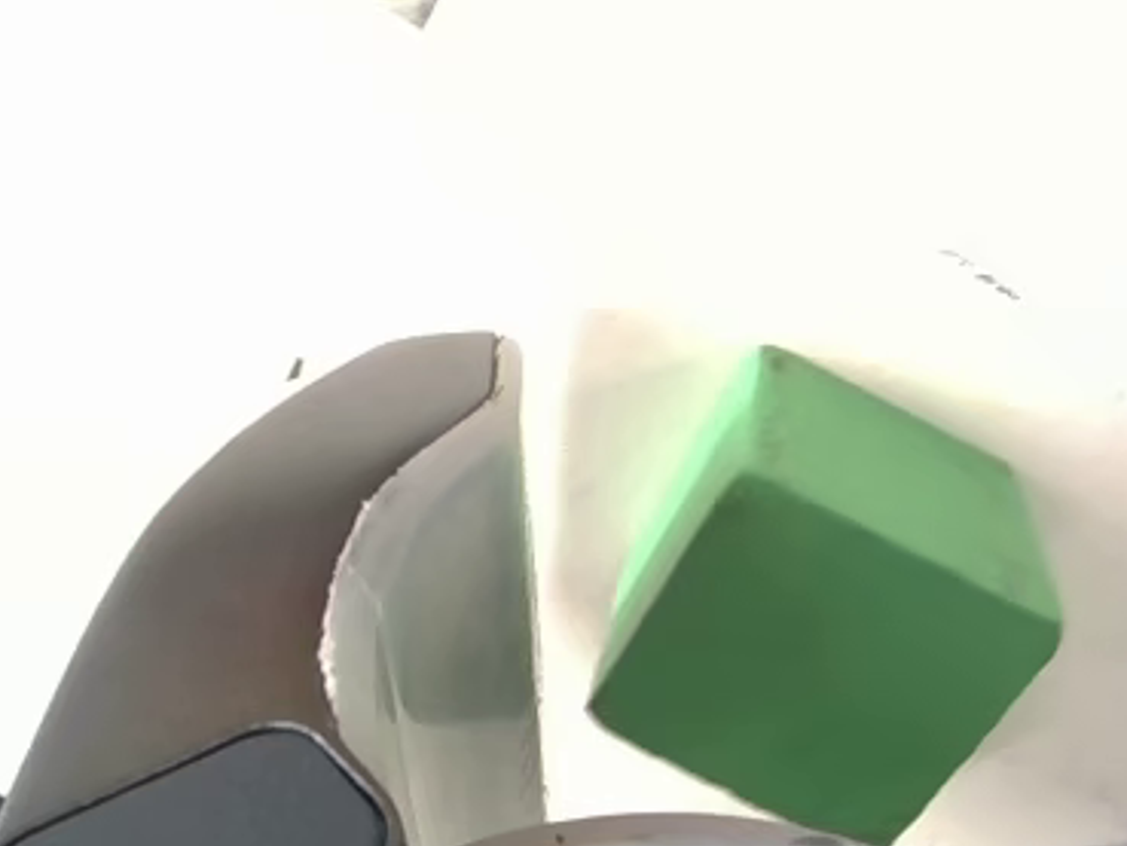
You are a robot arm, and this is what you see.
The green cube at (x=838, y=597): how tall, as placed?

About 43 mm.

